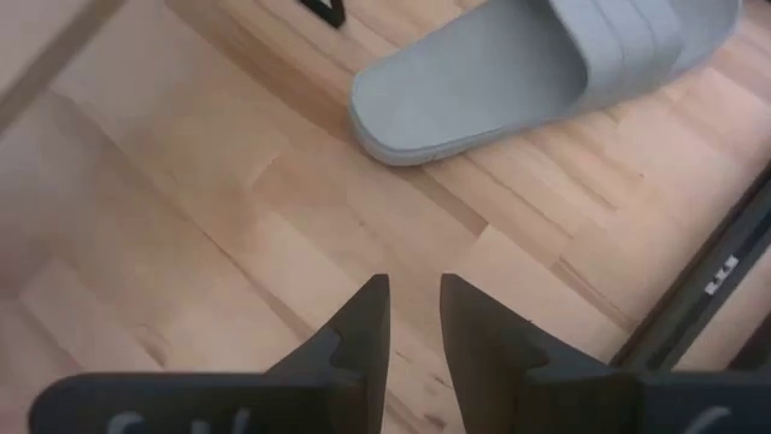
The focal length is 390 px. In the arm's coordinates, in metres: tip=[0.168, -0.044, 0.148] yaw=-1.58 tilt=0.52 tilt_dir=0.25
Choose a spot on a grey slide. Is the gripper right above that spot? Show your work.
Grey slide: pixel (554, 66)
Where the gripper would land: (431, 279)
Offset right in the image ≈ 0.081 m
Offset up in the image ≈ 0.135 m
Image right, in the arm's axes = (cos(yaw), sin(yaw)) = (cos(-1.58), sin(-1.58)) = (-0.009, -1.000)
Image up, in the arm's axes = (-sin(yaw), cos(yaw)) = (1.000, -0.009)
Move = offset right × image right + offset up × image up = 0.081 × (-0.009, -1.000) + 0.135 × (1.000, -0.009) = (0.134, -0.082) m
Goal = tip + move = (0.168, -0.044) + (0.134, -0.082) = (0.302, -0.126) m
Length of the move = √(0.134² + (-0.082)²) = 0.157 m
Lined up (within 0.02 m)? 0.157 ≥ 0.02, so no
